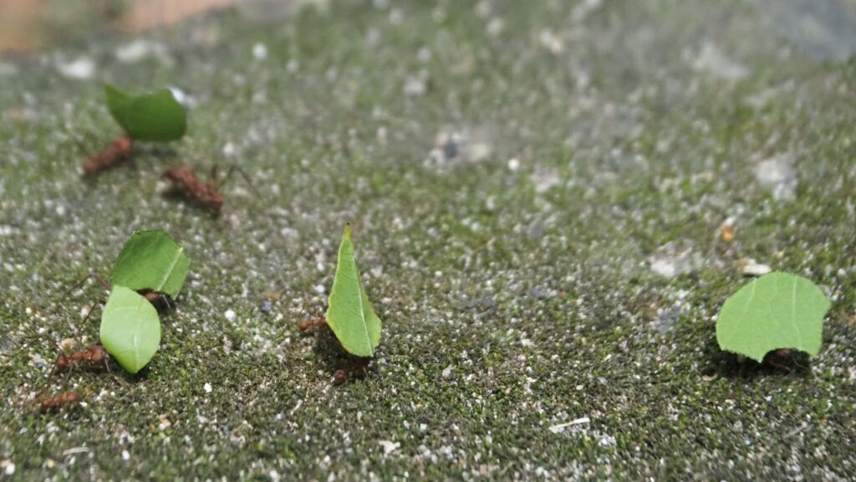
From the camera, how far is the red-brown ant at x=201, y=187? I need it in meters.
0.159 meters.

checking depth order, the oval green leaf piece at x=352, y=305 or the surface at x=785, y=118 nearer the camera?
The oval green leaf piece at x=352, y=305.

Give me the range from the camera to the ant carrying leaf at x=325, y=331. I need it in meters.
0.142 meters.

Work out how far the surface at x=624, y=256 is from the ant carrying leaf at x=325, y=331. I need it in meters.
0.049 meters.

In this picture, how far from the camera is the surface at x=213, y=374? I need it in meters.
0.136 meters.

